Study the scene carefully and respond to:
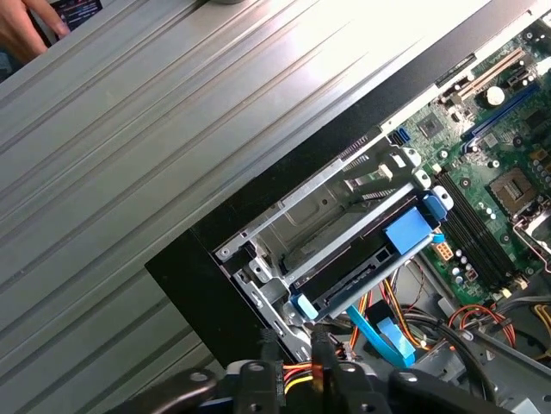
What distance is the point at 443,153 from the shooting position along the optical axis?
0.362 meters

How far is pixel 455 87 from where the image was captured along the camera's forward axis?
1.162 ft

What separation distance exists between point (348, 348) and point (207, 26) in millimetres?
355

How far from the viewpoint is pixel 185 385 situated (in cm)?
9.4

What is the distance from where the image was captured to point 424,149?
364 millimetres

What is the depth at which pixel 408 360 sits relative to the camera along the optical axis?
0.197m

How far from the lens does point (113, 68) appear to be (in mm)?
370

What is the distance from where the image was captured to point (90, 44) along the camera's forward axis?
1.208 feet

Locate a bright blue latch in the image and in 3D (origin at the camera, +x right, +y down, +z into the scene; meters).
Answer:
(404, 231), at (0.083, 0.013, 0.220)

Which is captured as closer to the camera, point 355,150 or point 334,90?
point 355,150

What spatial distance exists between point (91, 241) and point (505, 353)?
1.385 feet

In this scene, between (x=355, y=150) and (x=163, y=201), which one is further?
(x=163, y=201)

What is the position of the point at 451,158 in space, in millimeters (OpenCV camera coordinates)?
(190, -58, 366)

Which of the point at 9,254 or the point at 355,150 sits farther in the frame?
the point at 9,254

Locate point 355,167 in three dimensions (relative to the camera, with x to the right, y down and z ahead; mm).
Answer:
(74, -40, 314)

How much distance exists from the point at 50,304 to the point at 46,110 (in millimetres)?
212

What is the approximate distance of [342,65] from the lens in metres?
0.380

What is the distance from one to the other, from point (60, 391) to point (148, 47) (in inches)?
15.23

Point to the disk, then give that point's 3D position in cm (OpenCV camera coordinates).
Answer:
[345,268], at (4.6, 3.7, 22.3)
